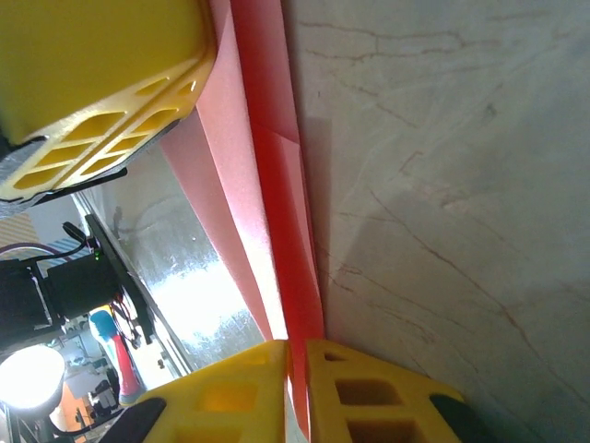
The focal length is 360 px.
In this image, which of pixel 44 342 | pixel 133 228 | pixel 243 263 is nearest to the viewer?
pixel 243 263

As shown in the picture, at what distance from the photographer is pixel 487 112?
0.044 m

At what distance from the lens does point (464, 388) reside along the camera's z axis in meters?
0.061

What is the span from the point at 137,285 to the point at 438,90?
355 millimetres

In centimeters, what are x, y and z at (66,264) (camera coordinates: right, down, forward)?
(-24.9, 4.6, 40.0)

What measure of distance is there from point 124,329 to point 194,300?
295mm

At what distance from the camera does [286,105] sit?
72 millimetres

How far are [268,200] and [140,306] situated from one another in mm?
317

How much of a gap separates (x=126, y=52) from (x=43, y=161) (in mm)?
31

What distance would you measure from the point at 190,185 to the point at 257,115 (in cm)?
6.8

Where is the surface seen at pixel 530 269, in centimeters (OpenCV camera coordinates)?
(3.1, 0.6, 4.6)

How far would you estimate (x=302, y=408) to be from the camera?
0.102 meters

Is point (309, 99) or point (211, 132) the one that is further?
point (211, 132)

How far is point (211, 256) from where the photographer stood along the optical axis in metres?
0.144

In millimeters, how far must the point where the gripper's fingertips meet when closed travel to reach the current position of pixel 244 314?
47

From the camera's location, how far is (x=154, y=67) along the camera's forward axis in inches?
2.58

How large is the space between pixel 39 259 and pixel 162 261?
0.255m

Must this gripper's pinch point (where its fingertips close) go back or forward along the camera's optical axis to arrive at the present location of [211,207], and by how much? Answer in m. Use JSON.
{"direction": "forward", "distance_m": 0.035}

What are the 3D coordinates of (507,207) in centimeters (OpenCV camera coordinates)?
(2.8, -0.2, 4.6)

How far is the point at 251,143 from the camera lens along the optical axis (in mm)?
82

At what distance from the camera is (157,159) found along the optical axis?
160mm

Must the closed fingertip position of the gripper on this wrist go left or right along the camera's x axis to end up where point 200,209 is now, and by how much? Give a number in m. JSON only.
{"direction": "left", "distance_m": 0.035}

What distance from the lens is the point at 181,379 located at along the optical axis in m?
0.070

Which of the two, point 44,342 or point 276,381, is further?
point 44,342

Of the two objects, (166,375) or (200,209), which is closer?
(200,209)

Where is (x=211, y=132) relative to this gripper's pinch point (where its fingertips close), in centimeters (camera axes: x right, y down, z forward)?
(-2.2, -5.9, 0.3)

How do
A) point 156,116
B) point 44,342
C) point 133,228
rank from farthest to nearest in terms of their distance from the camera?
point 44,342 → point 133,228 → point 156,116
